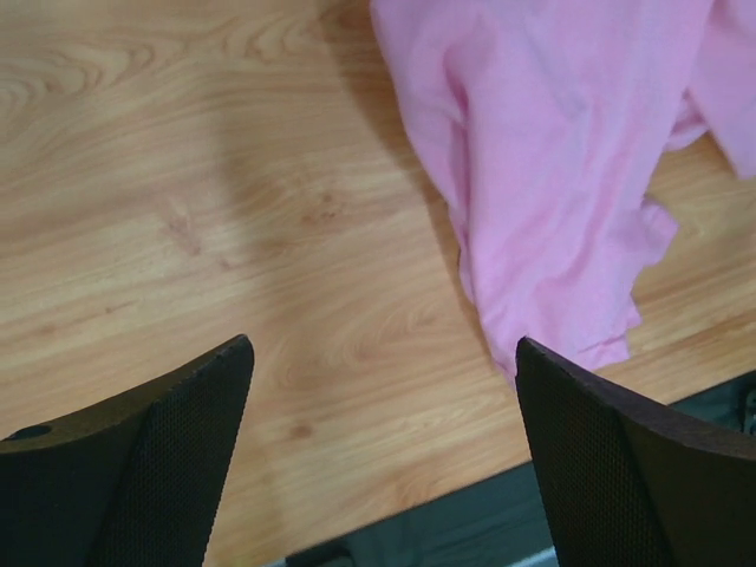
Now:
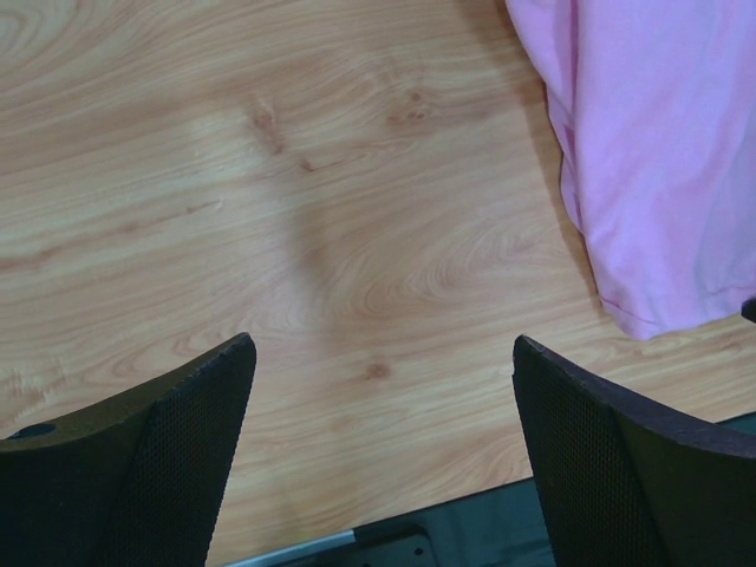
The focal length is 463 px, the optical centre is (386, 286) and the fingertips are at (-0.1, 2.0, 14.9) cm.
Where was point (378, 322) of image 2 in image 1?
[299, 392]
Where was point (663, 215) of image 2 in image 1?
[540, 300]
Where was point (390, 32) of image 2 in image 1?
[300, 140]
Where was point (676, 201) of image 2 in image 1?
[551, 289]
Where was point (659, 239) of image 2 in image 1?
[539, 316]
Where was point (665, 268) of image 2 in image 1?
[543, 337]
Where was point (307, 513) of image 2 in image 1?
[242, 552]
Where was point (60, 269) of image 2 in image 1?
out of view
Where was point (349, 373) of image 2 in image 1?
[274, 436]
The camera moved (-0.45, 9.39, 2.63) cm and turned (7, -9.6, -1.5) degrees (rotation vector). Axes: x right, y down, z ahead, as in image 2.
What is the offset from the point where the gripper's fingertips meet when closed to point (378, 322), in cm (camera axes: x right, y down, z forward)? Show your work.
Match in image 1: (299, 392)
Lens distortion: small
With the camera's turn undone = (299, 392) rotated by (-7, 9.6, 1.5) degrees = (372, 450)
Disparity in y = 450 - 322 = 128 px
Pixels from centre = 450 - 286 = 164 px
Depth = (focal length * move down - pixels from centre * move ahead) / disparity = (463 * 9.39 - 164 * 2.63) / 128 = (4347.57 - 431.32) / 128 = 3916.25 / 128 = 30.6 cm
Right of the camera = (x - centre x) * depth / focal length = (378 - 386) * 30.6 / 463 = -0.5 cm
Down from the camera = (y - centre y) * depth / focal length = (322 - 286) * 30.6 / 463 = 2.4 cm
Offset = (right, down, depth) - fingertips = (-0.5, 2.4, 30.6) - (-0.1, 2.0, 14.9) = (-0.4, 0.4, 15.7) cm
Would closing now pinch that exact spot? no
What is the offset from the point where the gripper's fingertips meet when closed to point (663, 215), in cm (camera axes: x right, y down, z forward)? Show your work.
Match in image 1: (540, 300)
Lens distortion: small
With the camera's turn undone = (540, 300) rotated by (-7, 9.6, 1.5) degrees = (634, 366)
Disparity in y = 366 - 215 = 151 px
Pixels from centre = 366 - 286 = 80 px
Depth = (focal length * move down - pixels from centre * move ahead) / disparity = (463 * 9.39 - 80 * 2.63) / 151 = (4347.57 - 210.4) / 151 = 4137.17 / 151 = 27.4 cm
Right of the camera: about 16.6 cm
Down from the camera: about -4.3 cm
Offset = (right, down, depth) - fingertips = (16.6, -4.3, 27.4) - (-0.1, 2.0, 14.9) = (16.7, -6.3, 12.5) cm
Would closing now pinch that exact spot? no
